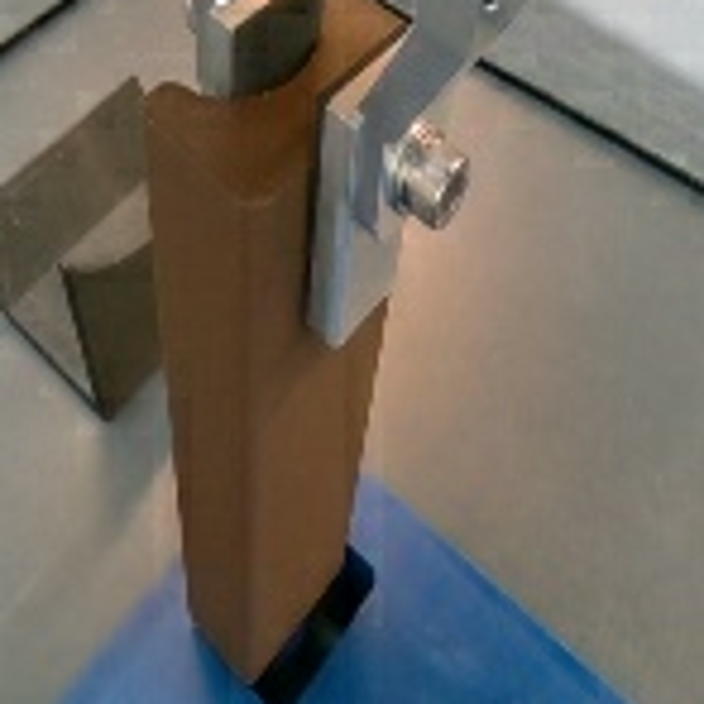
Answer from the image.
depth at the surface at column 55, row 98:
46 cm.
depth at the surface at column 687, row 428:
36 cm.
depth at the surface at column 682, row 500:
34 cm.
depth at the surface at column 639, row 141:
45 cm.
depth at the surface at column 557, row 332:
38 cm.
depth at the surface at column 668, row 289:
40 cm.
